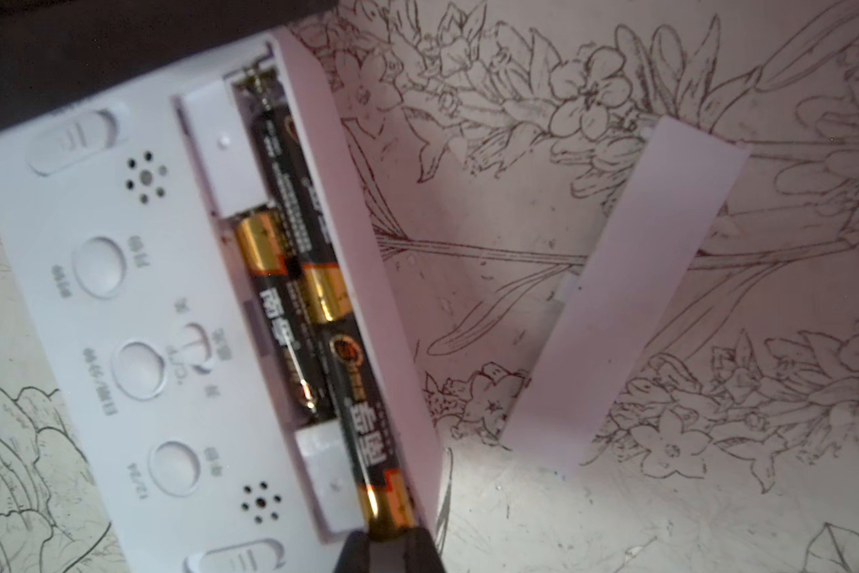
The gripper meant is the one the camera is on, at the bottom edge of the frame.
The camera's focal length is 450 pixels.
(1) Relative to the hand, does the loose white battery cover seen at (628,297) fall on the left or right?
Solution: right
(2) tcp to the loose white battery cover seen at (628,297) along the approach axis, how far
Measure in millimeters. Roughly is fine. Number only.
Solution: 50
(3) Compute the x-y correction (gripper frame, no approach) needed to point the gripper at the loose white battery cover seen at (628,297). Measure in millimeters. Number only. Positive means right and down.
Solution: [67, -33]
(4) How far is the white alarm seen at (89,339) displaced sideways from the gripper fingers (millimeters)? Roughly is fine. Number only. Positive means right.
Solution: -67
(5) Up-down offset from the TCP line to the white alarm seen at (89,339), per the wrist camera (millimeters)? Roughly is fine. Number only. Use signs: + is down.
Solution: -36
